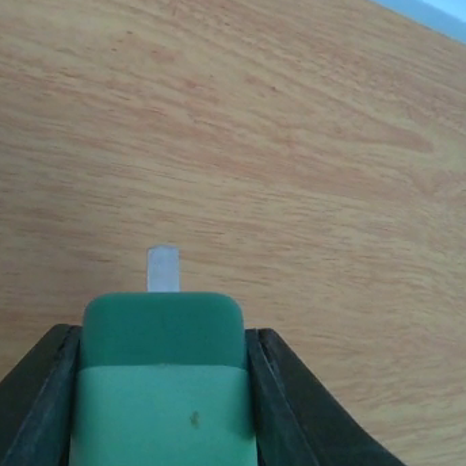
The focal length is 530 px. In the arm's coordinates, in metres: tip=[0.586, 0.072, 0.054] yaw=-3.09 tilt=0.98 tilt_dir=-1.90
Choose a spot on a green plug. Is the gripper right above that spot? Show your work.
Green plug: pixel (163, 403)
Where the gripper would land: (164, 355)
Offset right in the image ≈ -0.007 m
Offset up in the image ≈ -0.009 m
Image right, in the arm's axes = (cos(yaw), sin(yaw)) = (cos(-3.09), sin(-3.09)) = (-0.999, -0.052)
Image up, in the arm's axes = (-sin(yaw), cos(yaw)) = (0.052, -0.999)
Move = offset right × image right + offset up × image up = -0.007 × (-0.999, -0.052) + (-0.009) × (0.052, -0.999) = (0.007, 0.009) m
New position = tip + move = (0.586, 0.072) + (0.007, 0.009) = (0.593, 0.081) m
Distance to move = √(0.007² + 0.009²) = 0.011 m
Lined up (within 0.02 m)? 0.011 < 0.02, so yes
